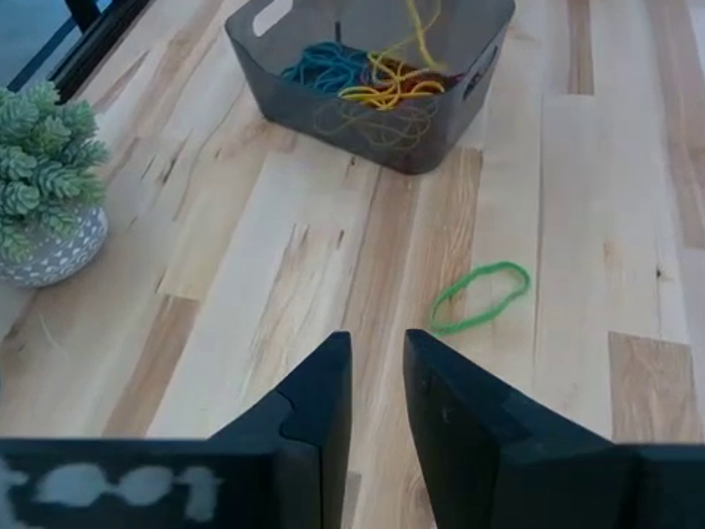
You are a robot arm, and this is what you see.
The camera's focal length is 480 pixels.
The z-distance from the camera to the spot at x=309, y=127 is 15.6 in.
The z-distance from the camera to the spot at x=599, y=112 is 15.9 in.
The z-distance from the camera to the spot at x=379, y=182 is 14.8 in.
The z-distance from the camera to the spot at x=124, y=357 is 12.1 in.
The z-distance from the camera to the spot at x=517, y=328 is 11.8 in.
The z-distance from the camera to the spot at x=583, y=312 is 12.0 in.
